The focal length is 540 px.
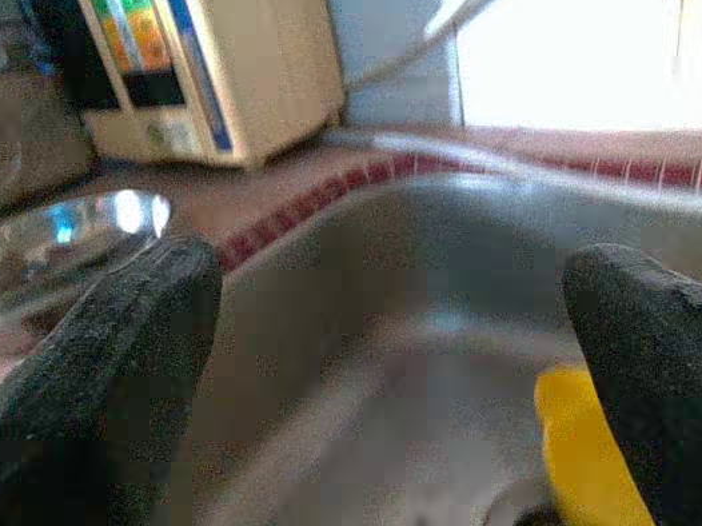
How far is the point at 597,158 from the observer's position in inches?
13.43

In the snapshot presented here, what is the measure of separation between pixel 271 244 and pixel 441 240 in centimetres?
13.0

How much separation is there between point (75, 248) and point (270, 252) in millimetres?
122

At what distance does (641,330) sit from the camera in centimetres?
7.5

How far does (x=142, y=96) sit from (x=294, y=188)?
150 mm

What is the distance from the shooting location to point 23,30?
46.1 cm

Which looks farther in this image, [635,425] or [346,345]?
[346,345]

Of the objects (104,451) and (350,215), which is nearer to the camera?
(104,451)

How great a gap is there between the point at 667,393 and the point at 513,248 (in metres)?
0.311

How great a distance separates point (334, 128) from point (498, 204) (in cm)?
18.6

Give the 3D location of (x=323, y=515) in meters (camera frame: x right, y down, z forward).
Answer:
(-0.017, 0.156, 0.337)

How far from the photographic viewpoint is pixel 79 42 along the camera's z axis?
43.5cm

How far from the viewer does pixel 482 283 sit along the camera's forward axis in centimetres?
40.2

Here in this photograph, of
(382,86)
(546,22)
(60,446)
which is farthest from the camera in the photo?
(382,86)

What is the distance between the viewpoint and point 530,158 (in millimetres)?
363

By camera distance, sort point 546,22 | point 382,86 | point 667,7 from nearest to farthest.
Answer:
point 667,7 → point 546,22 → point 382,86

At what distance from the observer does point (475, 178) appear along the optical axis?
36.7cm

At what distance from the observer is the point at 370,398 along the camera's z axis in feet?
1.316

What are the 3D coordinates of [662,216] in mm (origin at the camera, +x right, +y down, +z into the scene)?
(177, -26, 298)

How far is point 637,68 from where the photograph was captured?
0.354 metres

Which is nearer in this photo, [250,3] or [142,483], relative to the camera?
[142,483]

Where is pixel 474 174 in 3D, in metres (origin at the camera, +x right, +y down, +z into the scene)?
(0.085, -0.062, 0.369)

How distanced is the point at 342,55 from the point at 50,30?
25.3 centimetres
